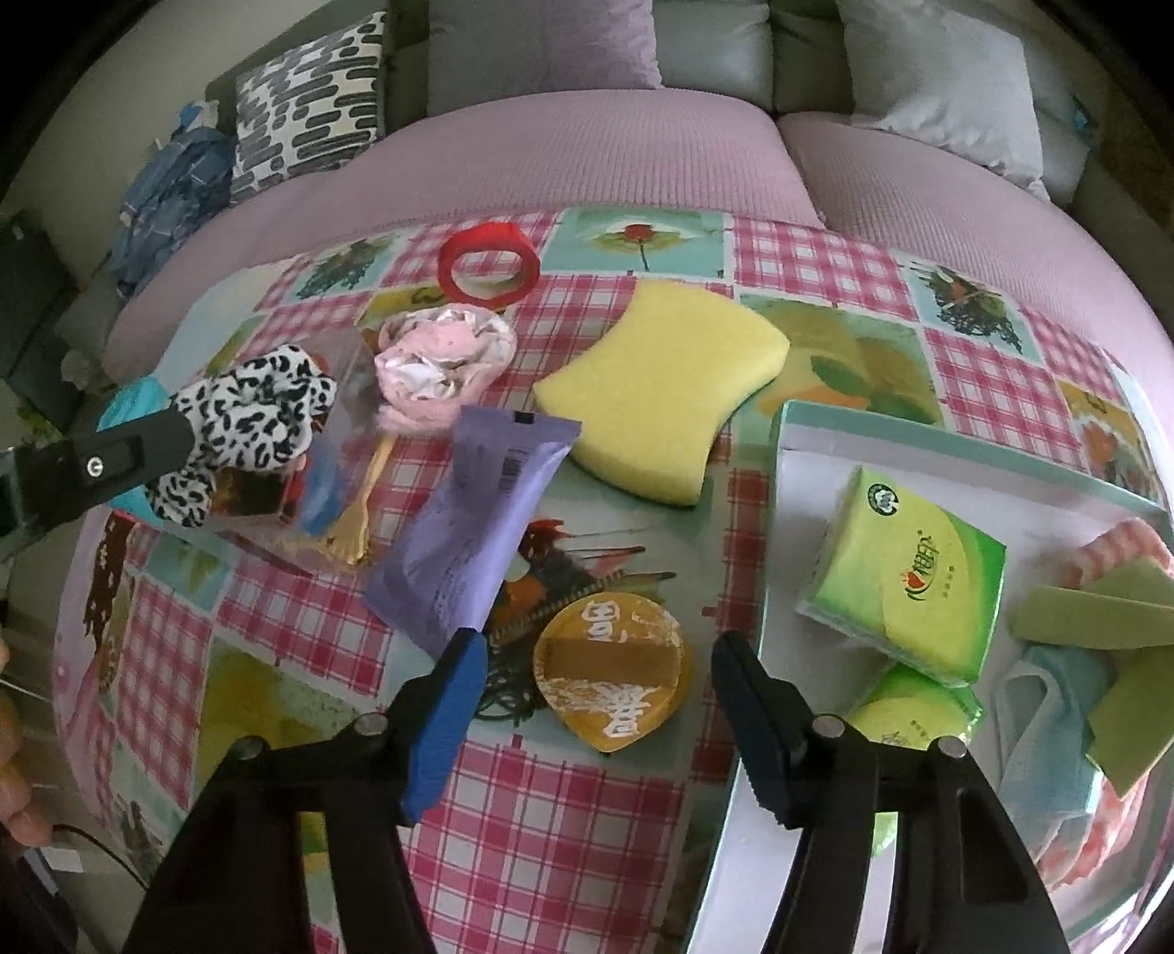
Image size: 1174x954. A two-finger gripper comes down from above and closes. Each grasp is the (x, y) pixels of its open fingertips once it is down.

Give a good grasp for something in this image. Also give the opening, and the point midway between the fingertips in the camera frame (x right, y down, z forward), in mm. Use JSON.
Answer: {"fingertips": [[536, 730], [691, 600]], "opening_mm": 71, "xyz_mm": [7, 51, 149]}

